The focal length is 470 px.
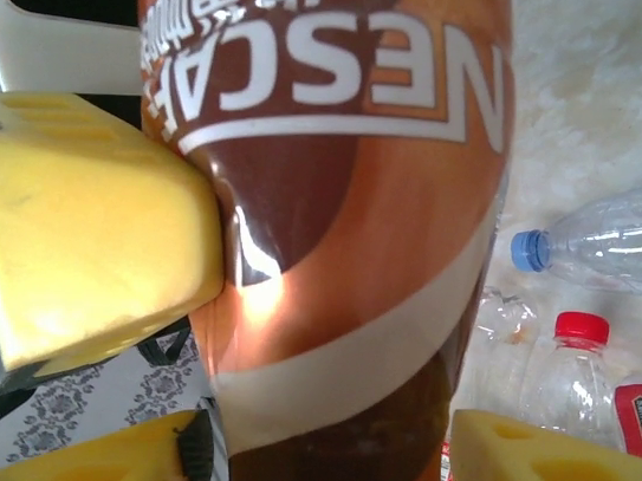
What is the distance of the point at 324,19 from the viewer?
2.50 inches

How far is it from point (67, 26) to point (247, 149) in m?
0.090

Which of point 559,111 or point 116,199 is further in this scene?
point 559,111

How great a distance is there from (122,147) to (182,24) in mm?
20

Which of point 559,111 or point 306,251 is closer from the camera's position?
point 306,251

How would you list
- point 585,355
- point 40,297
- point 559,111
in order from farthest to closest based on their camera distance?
point 559,111 > point 585,355 > point 40,297

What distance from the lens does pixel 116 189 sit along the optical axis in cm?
6.3

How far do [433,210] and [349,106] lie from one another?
1.9 centimetres

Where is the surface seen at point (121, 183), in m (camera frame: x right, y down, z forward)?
(-0.027, -0.008, 0.063)

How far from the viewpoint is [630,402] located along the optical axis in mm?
239

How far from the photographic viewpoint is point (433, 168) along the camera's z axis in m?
0.067

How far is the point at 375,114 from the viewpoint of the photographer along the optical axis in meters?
0.064

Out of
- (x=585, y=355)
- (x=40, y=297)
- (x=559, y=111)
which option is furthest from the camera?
(x=559, y=111)

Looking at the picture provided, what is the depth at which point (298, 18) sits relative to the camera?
0.064 meters

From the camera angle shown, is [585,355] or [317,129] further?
[585,355]

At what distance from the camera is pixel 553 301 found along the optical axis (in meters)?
0.360

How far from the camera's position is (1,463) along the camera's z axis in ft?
1.920

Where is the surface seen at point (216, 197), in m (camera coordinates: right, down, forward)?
(-0.015, -0.006, 0.066)

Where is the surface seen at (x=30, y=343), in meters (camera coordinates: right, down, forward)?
(-0.040, 0.014, 0.063)

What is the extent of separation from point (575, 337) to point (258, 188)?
0.977 feet

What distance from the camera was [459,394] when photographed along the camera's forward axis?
0.395 meters
